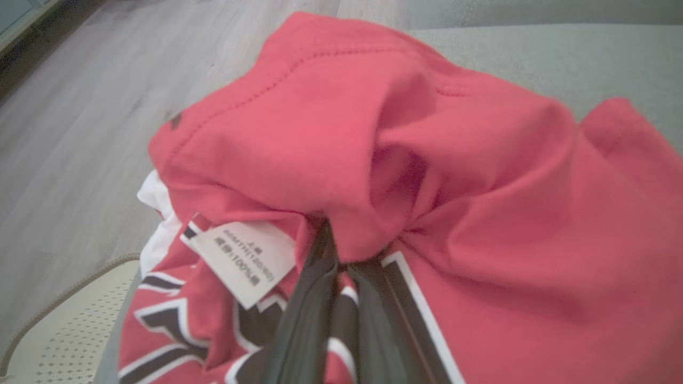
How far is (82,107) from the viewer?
955 mm

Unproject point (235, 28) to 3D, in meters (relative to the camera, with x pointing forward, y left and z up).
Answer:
(0.997, 0.413, 0.684)

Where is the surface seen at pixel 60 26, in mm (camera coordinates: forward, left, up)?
(1385, 1634, 1031)

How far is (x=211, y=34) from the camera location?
1.010m

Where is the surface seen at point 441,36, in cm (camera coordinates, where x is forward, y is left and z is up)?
(21.0, -8.2, 13.7)

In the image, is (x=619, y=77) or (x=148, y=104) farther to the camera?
(x=148, y=104)

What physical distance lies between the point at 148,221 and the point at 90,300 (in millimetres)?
256

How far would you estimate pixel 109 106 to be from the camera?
0.922 m

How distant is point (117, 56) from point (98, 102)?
0.287 meters

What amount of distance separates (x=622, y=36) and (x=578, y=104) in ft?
0.310

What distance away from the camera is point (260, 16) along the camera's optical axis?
1.006 metres

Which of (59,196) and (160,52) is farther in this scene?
(160,52)

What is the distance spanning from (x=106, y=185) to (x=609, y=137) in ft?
3.351

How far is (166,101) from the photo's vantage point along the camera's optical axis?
86.7 cm

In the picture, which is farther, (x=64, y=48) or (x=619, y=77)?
(x=64, y=48)

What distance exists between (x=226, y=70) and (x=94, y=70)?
0.703 m

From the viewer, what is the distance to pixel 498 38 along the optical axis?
0.195 metres

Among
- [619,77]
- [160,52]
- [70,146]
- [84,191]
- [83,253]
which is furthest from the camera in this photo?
[160,52]

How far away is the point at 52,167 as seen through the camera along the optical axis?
32.35 inches

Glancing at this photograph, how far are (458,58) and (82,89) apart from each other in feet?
4.779

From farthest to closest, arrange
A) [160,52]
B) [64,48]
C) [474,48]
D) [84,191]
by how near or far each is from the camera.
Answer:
[64,48] > [160,52] > [84,191] > [474,48]

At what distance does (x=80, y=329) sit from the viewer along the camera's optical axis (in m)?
0.458

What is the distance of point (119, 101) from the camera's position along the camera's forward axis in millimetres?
923
